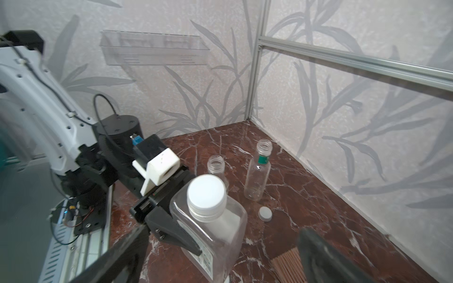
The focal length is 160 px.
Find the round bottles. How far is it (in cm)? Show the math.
Location: (258, 176)
Endpoints: (248, 166), (269, 172)
Size in pixels = sqrt((269 - 248)^2 + (172 - 166)^2) = 22 px
Actual size ≈ 6.2 cm
Distance = focal length * actual size / size in pixels = 160 * 6.2 / 22 = 45.1 cm
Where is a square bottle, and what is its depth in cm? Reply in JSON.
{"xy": [220, 235], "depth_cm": 15.9}
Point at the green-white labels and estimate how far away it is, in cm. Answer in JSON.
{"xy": [263, 160], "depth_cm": 44.3}
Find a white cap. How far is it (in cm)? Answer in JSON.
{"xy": [206, 193], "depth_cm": 15.6}
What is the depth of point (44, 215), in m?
0.46
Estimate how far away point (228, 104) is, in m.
0.91
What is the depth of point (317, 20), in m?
0.55
